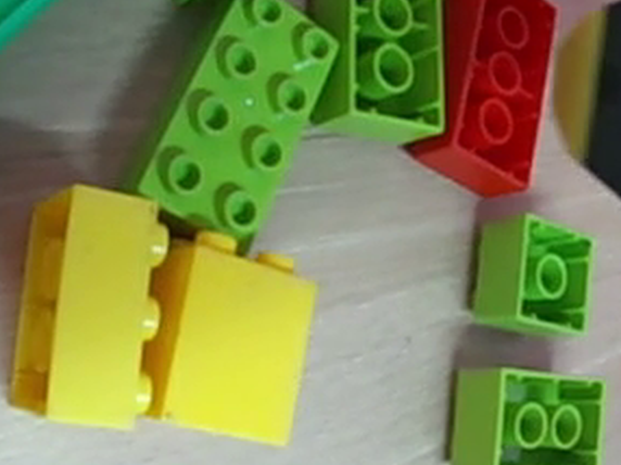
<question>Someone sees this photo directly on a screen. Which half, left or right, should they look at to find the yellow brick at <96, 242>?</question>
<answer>left</answer>
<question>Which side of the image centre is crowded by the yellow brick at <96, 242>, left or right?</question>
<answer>left</answer>
